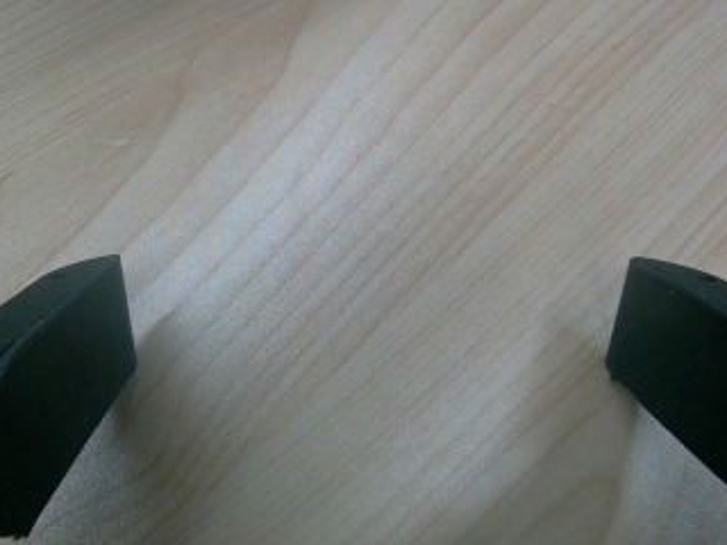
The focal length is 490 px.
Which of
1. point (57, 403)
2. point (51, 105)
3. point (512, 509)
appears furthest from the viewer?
point (51, 105)

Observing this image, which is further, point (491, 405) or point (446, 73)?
point (446, 73)

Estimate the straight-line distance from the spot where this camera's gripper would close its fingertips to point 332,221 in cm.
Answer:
3.5

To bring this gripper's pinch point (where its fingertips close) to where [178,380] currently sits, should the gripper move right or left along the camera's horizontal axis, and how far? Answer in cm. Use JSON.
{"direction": "left", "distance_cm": 4.8}

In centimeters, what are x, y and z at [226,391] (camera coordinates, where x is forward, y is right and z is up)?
(12.0, -3.4, -2.9)

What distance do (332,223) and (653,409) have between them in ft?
0.28

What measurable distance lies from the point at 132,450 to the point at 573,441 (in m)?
0.10

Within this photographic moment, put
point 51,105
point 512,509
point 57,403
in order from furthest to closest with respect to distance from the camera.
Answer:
1. point 51,105
2. point 512,509
3. point 57,403

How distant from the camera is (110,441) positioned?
0.371 ft

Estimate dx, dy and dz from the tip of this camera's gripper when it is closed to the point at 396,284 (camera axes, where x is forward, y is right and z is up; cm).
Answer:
(1.9, 0.7, 0.4)

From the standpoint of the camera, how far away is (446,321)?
13.0cm

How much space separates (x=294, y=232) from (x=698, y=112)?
133 millimetres

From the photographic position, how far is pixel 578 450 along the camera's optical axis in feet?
0.39

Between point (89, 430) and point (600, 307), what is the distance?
122 millimetres

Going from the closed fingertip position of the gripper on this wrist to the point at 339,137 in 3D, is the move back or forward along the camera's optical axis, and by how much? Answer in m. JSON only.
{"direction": "forward", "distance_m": 0.037}

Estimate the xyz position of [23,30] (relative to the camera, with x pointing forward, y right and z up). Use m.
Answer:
(0.162, -0.118, 0.084)

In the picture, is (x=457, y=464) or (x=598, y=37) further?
(x=598, y=37)

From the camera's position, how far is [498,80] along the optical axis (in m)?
0.16

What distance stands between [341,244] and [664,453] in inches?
3.40

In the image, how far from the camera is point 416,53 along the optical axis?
0.545ft

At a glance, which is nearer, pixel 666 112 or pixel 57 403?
pixel 57 403

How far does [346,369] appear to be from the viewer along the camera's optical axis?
0.405 ft

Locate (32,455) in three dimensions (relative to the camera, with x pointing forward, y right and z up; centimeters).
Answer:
(6.2, -4.4, -2.4)

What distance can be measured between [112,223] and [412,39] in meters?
0.11

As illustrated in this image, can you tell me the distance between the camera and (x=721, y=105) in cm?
16.4

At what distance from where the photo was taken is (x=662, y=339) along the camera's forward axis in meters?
0.09

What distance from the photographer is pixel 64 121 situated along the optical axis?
14.8cm
